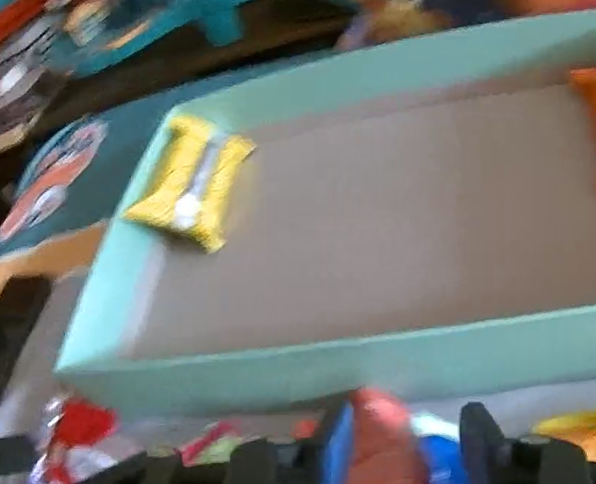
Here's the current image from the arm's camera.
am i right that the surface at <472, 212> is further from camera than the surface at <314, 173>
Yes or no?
No
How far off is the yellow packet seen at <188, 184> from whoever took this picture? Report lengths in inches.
15.2 inches, roughly.
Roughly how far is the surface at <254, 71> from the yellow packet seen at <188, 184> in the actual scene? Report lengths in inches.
About 8.1 inches.
